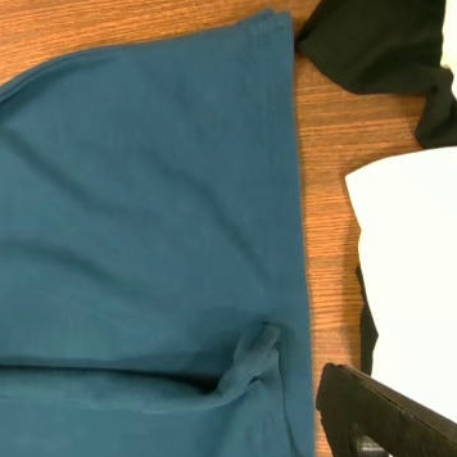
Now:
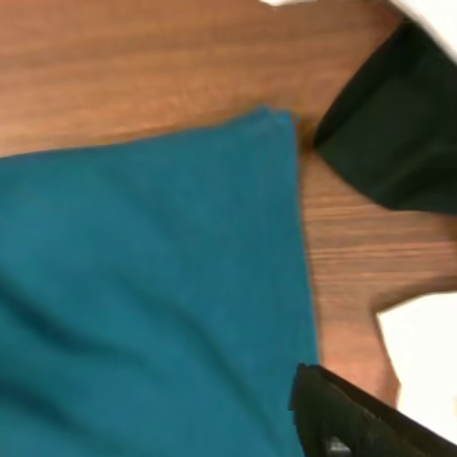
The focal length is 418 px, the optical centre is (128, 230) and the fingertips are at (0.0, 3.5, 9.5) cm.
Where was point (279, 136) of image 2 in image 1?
[280, 34]
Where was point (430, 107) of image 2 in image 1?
[391, 6]
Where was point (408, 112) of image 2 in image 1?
[373, 12]
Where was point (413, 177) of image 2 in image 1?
[375, 66]
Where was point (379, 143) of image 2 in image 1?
[349, 38]
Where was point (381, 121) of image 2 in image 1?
[352, 20]
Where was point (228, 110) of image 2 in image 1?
[231, 17]
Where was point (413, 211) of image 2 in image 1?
[374, 94]
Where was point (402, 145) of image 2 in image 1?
[367, 40]
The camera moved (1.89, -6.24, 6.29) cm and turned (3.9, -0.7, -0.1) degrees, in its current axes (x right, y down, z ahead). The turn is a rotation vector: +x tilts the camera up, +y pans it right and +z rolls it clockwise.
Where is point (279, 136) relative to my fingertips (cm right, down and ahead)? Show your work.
Same point in image 1: (280, 34)
Lens distortion: small
With the camera's turn undone = (280, 34) rotated by (-3.9, 0.7, 0.1) degrees = (282, 67)
Disparity in y = 67 - 136 = -69 px
Pixels from centre = 67 - 230 = -163 px
Depth = (focal length * move down - pixels from centre * move ahead) / disparity = (418 * (-6.24) - (-163) * 6.29) / (-69) = (-2608.32 - (-1025.27)) / (-69) = -1583.05 / (-69) = 22.9 cm
Right of the camera = (x - centre x) * depth / focal length = (279 - 128) * 22.9 / 418 = 8.3 cm
Down from the camera = (y - centre y) * depth / focal length = (136 - 230) * 22.9 / 418 = -5.1 cm
Offset = (right, down, depth) - fingertips = (8.3, -5.1, 22.9) - (0.0, 3.5, 9.5) = (8.3, -8.6, 13.4) cm
Would the fingertips close on that exact spot? no
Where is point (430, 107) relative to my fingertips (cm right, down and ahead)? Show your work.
Same point in image 1: (391, 6)
Lens distortion: small
With the camera's turn undone = (391, 6) rotated by (-3.9, 0.7, 0.1) degrees = (390, 40)
Disparity in y = 40 - 107 = -67 px
Pixels from centre = 40 - 230 = -190 px
Depth = (focal length * move down - pixels from centre * move ahead) / disparity = (418 * (-6.24) - (-190) * 6.29) / (-67) = (-2608.32 - (-1195.1)) / (-67) = -1413.22 / (-67) = 21.1 cm
Right of the camera ~ 15.5 cm
Down from the camera ~ -6.3 cm
Offset = (right, down, depth) - fingertips = (15.5, -6.3, 21.1) - (0.0, 3.5, 9.5) = (15.5, -9.8, 11.6) cm
Would the fingertips close on that exact spot? no
